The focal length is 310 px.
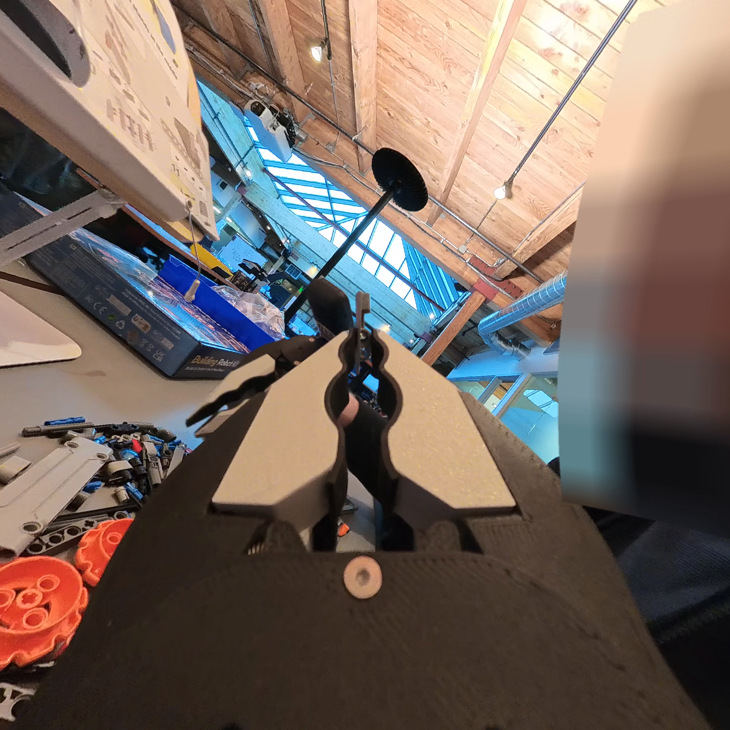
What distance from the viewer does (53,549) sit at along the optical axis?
0.457ft

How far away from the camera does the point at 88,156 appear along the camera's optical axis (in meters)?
0.203

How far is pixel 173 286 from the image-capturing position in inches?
24.22

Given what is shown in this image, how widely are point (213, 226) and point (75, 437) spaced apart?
0.264 meters

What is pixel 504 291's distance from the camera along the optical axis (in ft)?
14.343

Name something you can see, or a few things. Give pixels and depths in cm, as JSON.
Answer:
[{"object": "wooden ceiling", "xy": [454, 99], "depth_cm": 288.8}, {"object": "blue box", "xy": [130, 312], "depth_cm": 38.7}, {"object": "round ribbed disc", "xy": [399, 180], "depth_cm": 177.3}, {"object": "white printed sheet", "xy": [130, 103], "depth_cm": 22.9}]

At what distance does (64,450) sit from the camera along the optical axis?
0.178 meters

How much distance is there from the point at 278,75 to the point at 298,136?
67.9 centimetres

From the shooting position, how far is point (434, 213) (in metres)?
4.147

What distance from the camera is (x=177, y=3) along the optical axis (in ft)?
13.137

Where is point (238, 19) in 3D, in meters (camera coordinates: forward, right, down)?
(3.690, -1.519, -4.162)

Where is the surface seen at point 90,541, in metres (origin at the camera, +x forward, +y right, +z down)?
(0.151, -0.135, 0.087)

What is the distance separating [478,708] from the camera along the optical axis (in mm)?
37

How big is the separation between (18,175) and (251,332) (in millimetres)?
3668

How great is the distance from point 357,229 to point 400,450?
1.858 metres

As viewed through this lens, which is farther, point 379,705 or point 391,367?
point 391,367

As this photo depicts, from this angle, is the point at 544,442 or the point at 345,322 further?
the point at 544,442

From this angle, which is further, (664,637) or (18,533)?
(664,637)
